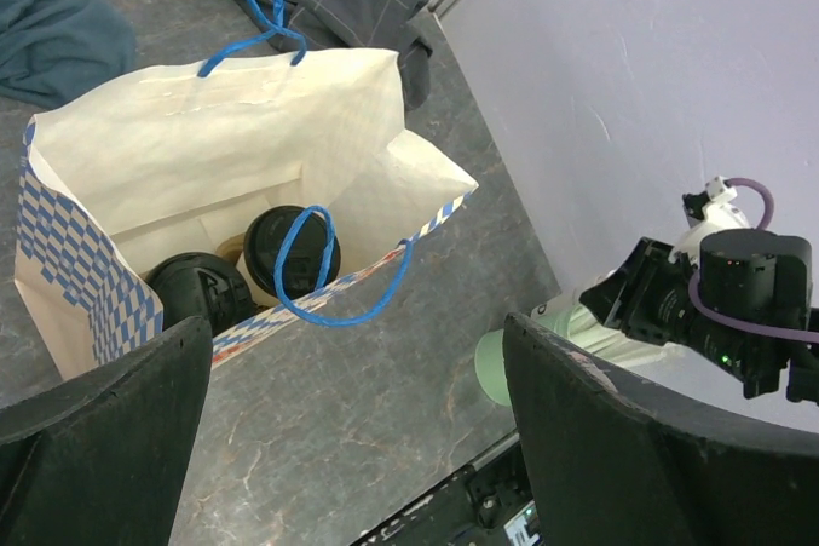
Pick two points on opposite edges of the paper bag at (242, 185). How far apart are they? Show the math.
True size: about 30.3 cm
Opposite edges: (18, 248), (417, 136)
Apparent size = sqrt((417 - 18)^2 + (248 - 136)^2) = 414 px
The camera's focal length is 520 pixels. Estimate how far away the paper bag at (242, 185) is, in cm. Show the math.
Distance = focal length * true size / apparent size = 520 * 30.3 / 414 = 38.1 cm
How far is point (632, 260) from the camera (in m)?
0.532
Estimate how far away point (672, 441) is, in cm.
6.7
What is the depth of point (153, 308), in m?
0.254
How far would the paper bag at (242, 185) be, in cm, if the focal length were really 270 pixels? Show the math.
Distance = focal length * true size / apparent size = 270 * 30.3 / 414 = 19.8 cm
